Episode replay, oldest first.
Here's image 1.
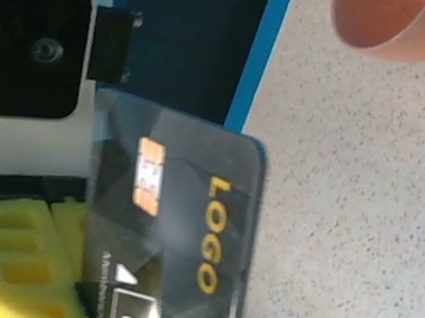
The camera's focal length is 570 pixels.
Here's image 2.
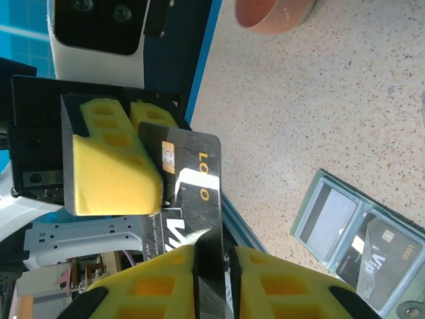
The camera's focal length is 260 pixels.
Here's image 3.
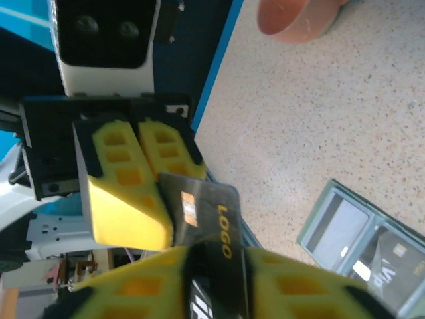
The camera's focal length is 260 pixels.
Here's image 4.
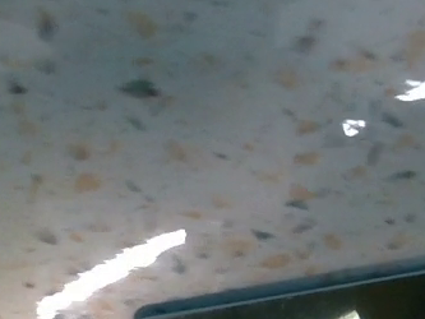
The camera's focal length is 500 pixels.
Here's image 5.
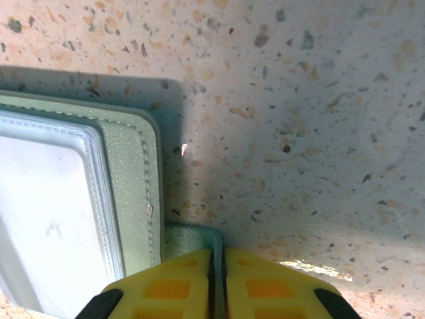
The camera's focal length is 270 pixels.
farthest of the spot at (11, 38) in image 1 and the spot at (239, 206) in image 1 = the spot at (11, 38) in image 1
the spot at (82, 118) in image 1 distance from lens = 170 mm
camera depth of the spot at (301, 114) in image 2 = 374 mm
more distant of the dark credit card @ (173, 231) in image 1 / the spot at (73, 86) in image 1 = the spot at (73, 86) in image 1
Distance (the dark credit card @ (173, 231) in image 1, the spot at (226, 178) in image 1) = 16 mm
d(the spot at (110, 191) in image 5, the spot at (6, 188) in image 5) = 37 mm
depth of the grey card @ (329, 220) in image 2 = 315 mm
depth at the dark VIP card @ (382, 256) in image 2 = 260 mm
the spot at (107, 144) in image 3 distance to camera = 119 mm
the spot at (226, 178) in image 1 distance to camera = 69 mm
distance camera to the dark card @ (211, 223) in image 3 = 79 mm
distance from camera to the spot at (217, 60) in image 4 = 63 mm
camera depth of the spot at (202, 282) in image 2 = 87 mm
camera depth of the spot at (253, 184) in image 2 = 462 mm
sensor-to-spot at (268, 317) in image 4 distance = 81 mm
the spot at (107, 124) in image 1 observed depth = 103 mm
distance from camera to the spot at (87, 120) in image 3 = 123 mm
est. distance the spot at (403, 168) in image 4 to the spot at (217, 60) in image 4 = 30 mm
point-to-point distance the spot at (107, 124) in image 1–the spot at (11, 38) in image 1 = 72 mm
